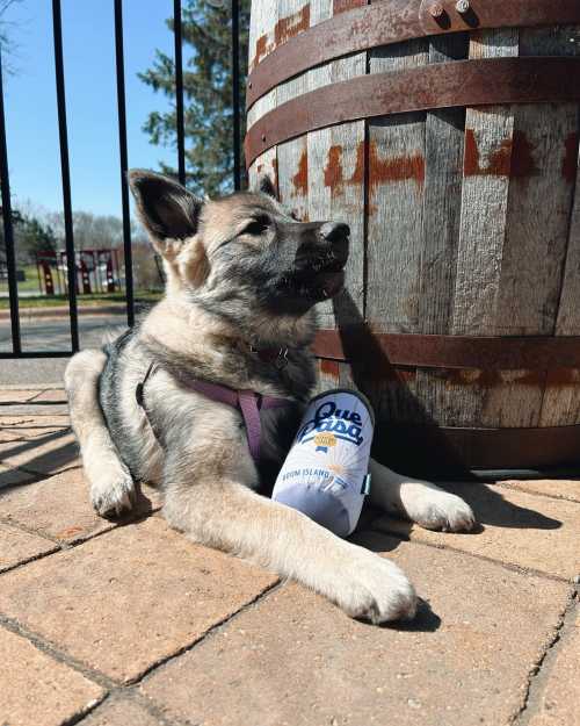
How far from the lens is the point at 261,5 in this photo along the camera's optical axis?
294cm

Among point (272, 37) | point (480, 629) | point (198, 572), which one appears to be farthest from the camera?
point (272, 37)

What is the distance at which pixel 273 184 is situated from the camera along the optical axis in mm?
2998

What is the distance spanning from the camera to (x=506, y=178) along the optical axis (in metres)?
2.24

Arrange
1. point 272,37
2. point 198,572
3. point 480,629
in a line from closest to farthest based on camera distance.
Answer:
point 480,629 < point 198,572 < point 272,37

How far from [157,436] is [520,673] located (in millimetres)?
1711

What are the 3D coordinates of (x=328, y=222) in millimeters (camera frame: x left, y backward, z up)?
(-160, -2279, 578)

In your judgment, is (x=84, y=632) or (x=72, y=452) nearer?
(x=84, y=632)

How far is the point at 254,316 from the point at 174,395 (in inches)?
20.2

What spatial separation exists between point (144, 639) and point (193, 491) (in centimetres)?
69

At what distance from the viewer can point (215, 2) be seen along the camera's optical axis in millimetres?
3805

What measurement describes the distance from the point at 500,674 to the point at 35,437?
2.94m

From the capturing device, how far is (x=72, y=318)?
13.0 feet

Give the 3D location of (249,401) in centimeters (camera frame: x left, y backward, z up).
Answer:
(17, -239, -17)

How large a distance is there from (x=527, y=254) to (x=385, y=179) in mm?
682

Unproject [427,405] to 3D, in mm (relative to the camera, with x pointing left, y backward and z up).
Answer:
(-634, -2555, -198)

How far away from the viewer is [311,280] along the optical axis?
2379 mm

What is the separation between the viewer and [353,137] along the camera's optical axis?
2.45 m

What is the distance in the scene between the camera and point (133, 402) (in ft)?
9.23

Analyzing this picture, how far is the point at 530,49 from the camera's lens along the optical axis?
85.6 inches

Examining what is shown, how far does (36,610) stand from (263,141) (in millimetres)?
2449

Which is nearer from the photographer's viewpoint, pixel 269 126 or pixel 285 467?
pixel 285 467

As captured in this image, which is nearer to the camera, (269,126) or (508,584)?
(508,584)
